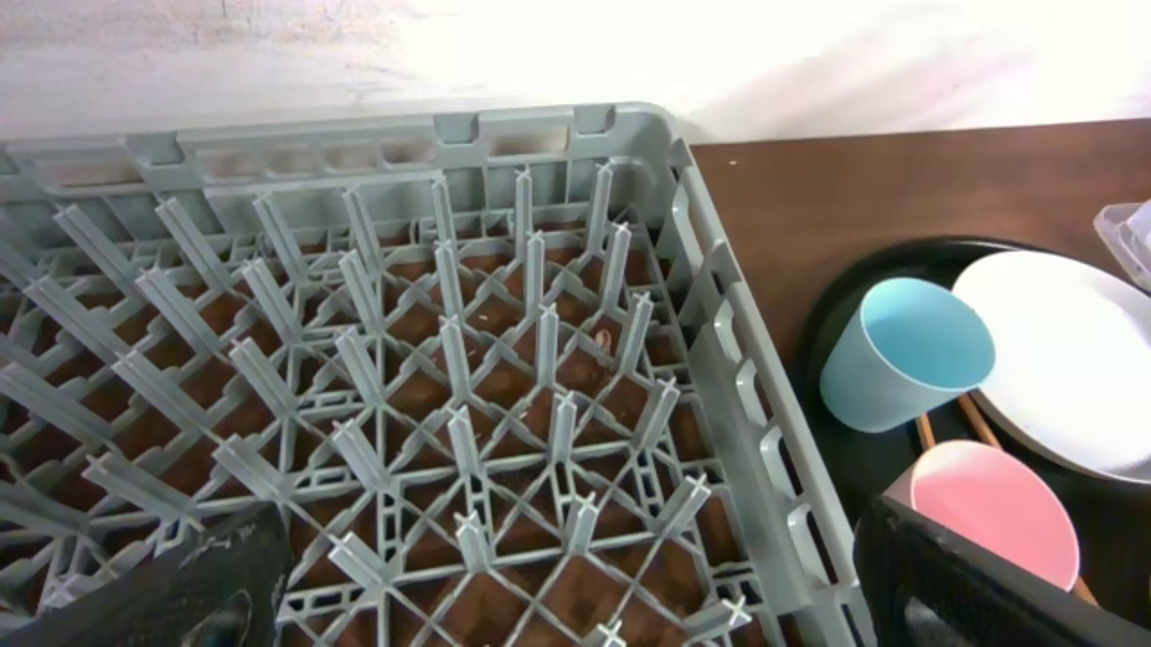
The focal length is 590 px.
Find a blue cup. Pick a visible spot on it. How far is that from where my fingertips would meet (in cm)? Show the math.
Where the fingertips would meet: pixel (571, 531), depth ≈ 9.5 cm
Blue cup: pixel (907, 353), depth ≈ 37.0 cm
Ahead = object depth − fingertip depth = 37.0 − 9.5 = 27.5 cm
Right of the fingertips ≈ 21.2 cm
Down from the fingertips ≈ -1.6 cm
Straight-line distance = √(ahead² + right² + down²) = √(27.5² + 21.2² + (-1.6)²) = 34.8 cm
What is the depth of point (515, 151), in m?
0.43
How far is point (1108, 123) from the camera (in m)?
0.61
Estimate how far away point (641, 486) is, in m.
0.34
